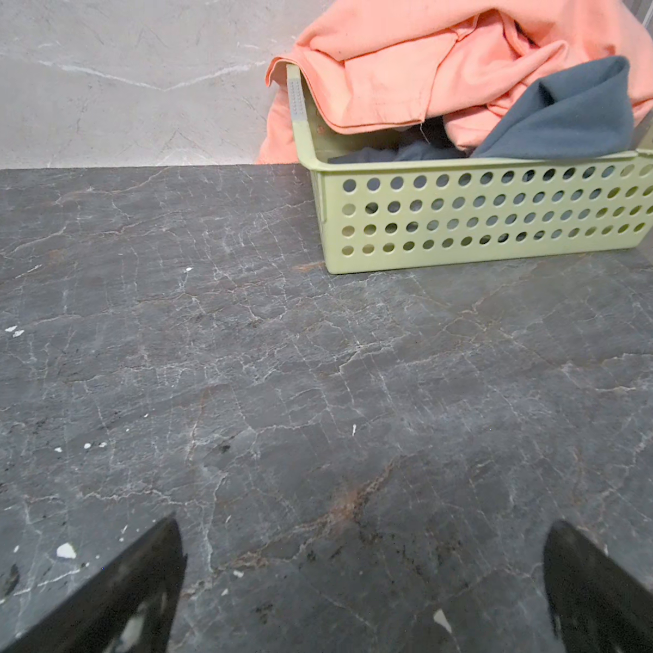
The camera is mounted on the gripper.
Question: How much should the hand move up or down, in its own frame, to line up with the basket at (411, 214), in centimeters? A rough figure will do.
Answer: 4 cm up

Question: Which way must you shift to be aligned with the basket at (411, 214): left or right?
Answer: right

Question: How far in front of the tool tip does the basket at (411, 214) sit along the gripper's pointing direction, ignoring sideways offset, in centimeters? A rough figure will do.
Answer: 19 cm

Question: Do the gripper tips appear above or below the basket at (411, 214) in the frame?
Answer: below

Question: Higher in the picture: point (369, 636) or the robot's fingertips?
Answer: the robot's fingertips

